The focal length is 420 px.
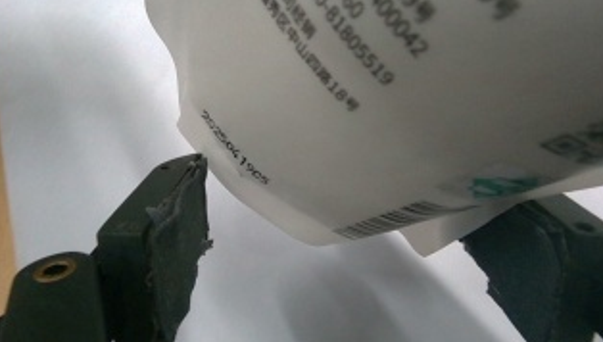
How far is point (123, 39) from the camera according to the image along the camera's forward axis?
0.760 feet

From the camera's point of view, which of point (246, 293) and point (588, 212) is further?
point (246, 293)

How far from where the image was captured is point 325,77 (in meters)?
0.06

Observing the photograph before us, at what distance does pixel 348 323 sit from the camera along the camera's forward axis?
12.4 cm

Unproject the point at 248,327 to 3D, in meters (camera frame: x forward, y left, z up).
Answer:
(0.126, 0.016, -0.047)

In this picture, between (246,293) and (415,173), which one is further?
(246,293)

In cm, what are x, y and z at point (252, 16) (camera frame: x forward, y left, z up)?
(6.0, 0.7, 2.3)

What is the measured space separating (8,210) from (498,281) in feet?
0.59

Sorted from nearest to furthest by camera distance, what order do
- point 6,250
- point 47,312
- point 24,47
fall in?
point 47,312, point 6,250, point 24,47

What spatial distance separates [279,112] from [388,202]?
0.92 inches

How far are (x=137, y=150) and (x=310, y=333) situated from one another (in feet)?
0.35

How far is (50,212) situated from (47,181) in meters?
0.02

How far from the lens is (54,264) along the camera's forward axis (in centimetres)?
6.6

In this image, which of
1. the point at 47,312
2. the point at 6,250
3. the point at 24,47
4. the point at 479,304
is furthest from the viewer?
the point at 24,47

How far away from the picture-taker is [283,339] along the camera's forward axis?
123 millimetres

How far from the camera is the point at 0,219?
0.542 ft

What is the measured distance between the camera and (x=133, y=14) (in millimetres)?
248

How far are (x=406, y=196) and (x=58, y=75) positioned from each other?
21.2cm

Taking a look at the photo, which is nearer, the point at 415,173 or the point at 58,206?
the point at 415,173

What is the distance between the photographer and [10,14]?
0.26 m

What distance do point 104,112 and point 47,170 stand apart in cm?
3.7

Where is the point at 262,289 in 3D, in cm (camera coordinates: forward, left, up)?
(13.3, 1.2, -3.7)

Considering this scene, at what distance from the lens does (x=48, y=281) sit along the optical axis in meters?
0.06
